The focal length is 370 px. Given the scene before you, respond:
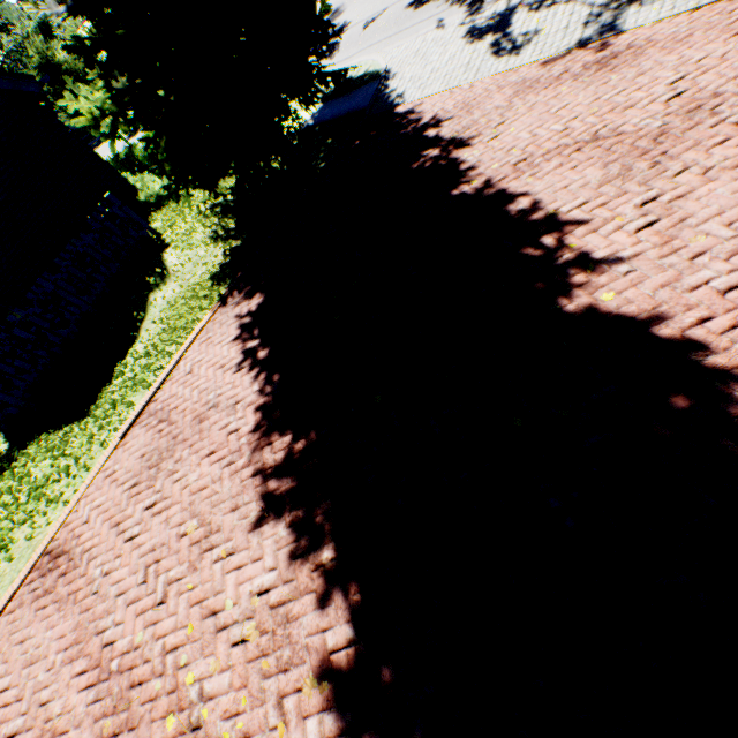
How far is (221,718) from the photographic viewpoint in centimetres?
319

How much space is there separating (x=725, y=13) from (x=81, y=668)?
1249 cm

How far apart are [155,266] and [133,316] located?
147 centimetres

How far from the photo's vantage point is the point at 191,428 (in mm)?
5691

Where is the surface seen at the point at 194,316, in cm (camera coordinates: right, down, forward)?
(-379, -114, 802)

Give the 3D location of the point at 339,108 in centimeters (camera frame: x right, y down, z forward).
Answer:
(-90, -794, 1127)

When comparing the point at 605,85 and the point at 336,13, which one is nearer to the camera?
the point at 605,85

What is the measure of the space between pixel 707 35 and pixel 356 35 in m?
13.0

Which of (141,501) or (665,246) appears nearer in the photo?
(665,246)

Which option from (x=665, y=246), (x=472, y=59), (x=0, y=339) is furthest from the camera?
(x=0, y=339)

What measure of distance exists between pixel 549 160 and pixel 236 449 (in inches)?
240

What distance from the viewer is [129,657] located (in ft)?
13.1

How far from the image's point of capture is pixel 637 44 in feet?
20.4

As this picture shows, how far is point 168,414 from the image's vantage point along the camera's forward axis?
6.21 metres

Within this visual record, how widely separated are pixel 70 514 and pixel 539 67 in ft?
38.6

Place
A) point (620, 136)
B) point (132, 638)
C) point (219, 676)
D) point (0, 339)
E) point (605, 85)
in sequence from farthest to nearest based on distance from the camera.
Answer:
point (0, 339) > point (605, 85) > point (620, 136) > point (132, 638) > point (219, 676)

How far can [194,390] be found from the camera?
20.5 ft

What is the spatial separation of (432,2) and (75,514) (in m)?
16.7

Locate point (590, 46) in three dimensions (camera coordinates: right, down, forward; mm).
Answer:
(4140, -6012, 6883)

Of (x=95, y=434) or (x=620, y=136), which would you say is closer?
(x=620, y=136)

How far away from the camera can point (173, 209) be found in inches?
460

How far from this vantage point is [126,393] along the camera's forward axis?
7344 mm

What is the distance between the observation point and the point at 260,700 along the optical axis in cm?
312
